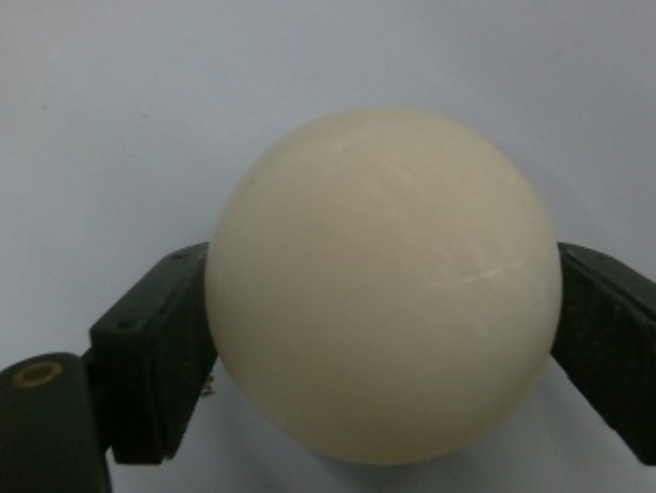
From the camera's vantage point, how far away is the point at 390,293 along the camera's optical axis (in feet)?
0.23

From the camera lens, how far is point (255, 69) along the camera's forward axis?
115mm

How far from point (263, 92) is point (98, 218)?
0.05 meters

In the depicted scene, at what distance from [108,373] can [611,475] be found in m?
0.11

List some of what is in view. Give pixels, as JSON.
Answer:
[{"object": "cream-white ball", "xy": [381, 280]}]

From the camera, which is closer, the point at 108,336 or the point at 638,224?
the point at 108,336

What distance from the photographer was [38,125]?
0.387 ft

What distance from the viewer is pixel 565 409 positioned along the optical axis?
10.3 cm

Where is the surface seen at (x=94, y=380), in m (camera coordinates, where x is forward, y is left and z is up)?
(0.067, 0.034, -0.019)

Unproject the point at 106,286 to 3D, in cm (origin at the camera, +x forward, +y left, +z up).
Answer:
(11.4, 5.5, -1.0)

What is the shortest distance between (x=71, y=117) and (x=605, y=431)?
152 mm

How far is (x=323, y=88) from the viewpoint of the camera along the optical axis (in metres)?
0.11

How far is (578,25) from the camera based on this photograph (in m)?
0.11

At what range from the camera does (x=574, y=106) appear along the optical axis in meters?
0.11

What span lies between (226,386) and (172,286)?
43mm

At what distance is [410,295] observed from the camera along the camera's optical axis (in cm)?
6.9
